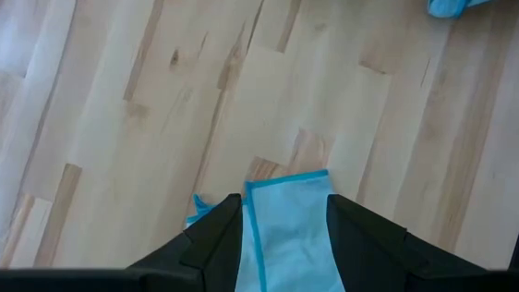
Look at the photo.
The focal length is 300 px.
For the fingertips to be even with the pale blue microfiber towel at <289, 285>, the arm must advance 16.6 centimeters.
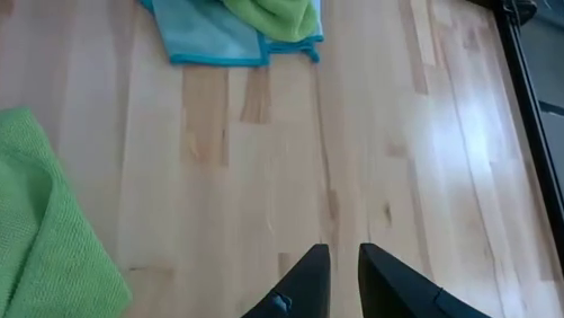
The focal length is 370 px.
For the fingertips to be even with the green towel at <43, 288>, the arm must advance 9.9 centimeters.
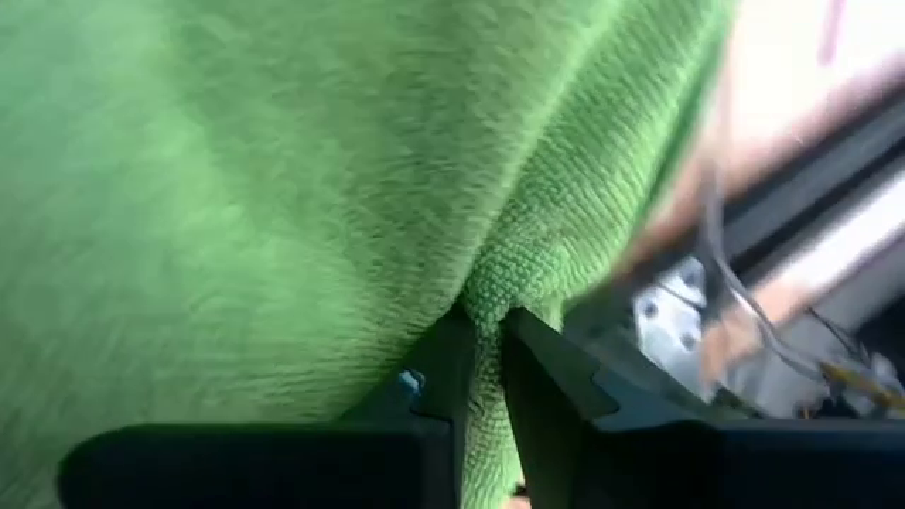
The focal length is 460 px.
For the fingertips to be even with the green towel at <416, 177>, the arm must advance 0.9 centimeters.
